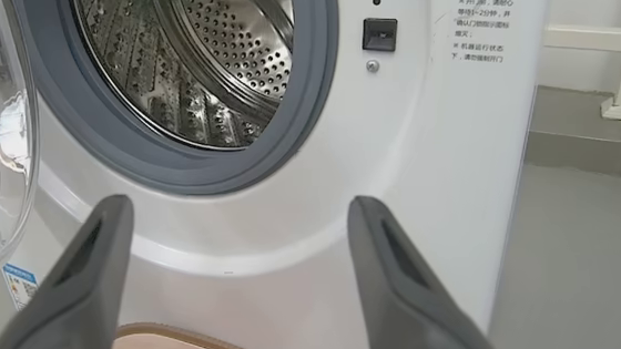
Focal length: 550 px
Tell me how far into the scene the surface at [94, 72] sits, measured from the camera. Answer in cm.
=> Looks like 60.0 cm.
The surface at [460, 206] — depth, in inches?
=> Somewhere near 16.2 in.
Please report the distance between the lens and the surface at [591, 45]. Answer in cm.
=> The surface at [591, 45] sits about 126.0 cm away.
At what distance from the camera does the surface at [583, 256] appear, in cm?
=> It's roughly 98.2 cm from the lens.
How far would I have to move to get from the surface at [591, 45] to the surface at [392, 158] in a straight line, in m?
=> ~1.019 m
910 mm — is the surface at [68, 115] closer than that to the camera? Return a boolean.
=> True
